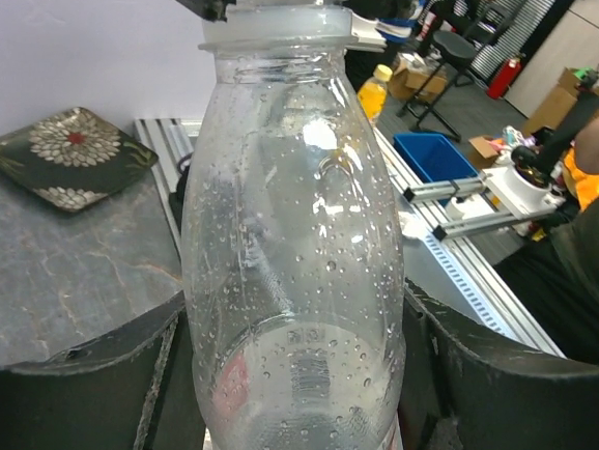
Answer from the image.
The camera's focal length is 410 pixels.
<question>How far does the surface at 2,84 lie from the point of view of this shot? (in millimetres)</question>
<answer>639</answer>
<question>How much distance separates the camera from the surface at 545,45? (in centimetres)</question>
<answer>344.1</answer>
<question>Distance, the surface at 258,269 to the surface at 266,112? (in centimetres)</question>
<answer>3.2</answer>
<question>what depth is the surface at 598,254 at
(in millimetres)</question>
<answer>845</answer>
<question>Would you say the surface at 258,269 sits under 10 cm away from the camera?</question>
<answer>Yes</answer>
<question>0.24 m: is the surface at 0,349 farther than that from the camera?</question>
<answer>Yes</answer>
